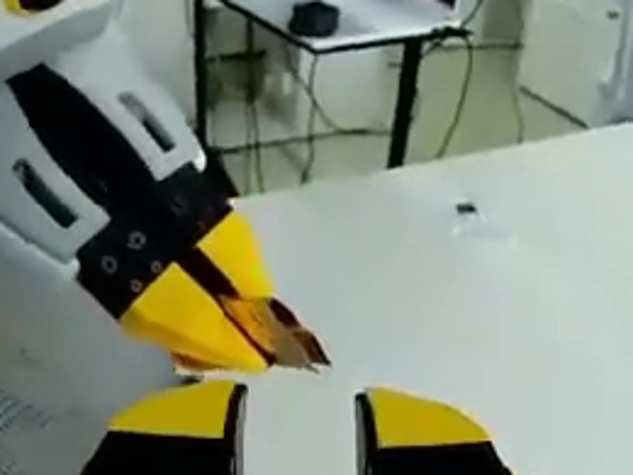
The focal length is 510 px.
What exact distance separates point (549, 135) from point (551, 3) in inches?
31.00

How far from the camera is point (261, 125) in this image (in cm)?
219.8

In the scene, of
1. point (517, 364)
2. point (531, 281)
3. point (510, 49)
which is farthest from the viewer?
point (510, 49)

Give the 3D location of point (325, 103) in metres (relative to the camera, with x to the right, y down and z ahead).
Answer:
(0.038, -0.555, 2.097)

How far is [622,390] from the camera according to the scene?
334 millimetres

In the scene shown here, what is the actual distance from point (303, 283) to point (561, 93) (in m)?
2.74

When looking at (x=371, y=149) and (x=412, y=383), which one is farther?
(x=371, y=149)

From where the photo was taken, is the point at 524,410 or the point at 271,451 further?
the point at 524,410

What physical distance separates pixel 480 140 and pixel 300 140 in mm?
873

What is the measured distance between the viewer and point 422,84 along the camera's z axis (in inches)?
113.99

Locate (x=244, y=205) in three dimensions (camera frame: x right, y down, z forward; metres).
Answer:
(-0.069, -0.030, 0.497)

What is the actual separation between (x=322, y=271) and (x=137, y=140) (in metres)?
0.29

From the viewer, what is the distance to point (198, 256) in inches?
6.21

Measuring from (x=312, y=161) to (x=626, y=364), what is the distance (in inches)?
68.83

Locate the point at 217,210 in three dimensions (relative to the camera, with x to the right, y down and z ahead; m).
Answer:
(-0.032, -0.008, 0.165)

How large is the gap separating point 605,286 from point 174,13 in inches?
61.27

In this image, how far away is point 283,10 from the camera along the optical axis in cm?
65.7

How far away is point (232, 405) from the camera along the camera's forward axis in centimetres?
10.1

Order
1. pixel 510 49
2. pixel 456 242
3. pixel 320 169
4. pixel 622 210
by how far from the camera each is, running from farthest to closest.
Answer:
1. pixel 510 49
2. pixel 320 169
3. pixel 622 210
4. pixel 456 242

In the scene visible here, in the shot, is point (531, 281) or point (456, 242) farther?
point (456, 242)

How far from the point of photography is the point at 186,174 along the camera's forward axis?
163mm

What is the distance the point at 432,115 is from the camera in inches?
100.41

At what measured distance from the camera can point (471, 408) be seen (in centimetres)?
32.7
